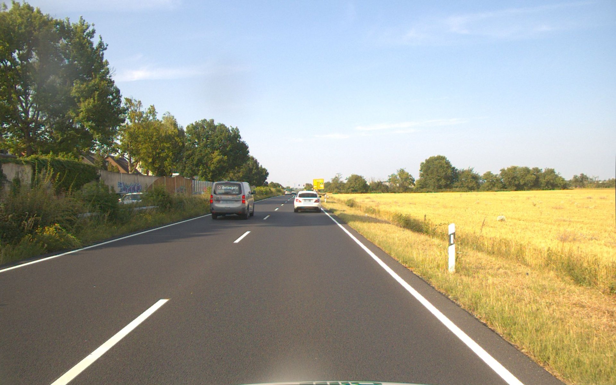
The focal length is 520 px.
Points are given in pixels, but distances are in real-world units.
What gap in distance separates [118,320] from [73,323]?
0.47 m

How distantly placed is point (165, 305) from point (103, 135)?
47.5 m

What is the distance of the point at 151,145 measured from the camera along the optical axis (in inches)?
2841

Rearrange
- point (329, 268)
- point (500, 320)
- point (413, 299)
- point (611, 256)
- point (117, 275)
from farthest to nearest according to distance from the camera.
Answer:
point (611, 256), point (329, 268), point (117, 275), point (413, 299), point (500, 320)

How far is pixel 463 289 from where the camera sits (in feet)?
25.3

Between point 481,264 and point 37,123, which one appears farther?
point 37,123

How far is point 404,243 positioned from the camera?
1441cm

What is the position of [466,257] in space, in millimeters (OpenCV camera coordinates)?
(3631, 1526, 12263)

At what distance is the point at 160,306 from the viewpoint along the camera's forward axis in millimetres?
6743

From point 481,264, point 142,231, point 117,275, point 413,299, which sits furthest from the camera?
point 142,231

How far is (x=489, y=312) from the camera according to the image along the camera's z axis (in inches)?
253

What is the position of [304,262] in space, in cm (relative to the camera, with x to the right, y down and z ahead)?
(-18, 148, 1096)

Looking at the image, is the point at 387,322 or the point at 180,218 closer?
the point at 387,322

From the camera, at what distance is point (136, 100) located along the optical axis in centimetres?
7450

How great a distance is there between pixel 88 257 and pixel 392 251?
7.06m

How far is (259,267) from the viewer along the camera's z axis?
1031cm

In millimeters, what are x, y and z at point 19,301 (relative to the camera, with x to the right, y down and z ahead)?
(-3929, 1429, 6934)

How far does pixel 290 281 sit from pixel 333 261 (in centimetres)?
253

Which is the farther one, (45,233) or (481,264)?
(45,233)

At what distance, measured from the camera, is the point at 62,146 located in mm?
48222

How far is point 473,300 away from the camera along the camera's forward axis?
714 cm

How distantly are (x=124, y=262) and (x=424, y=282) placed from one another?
6150 millimetres

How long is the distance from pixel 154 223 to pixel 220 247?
352 inches
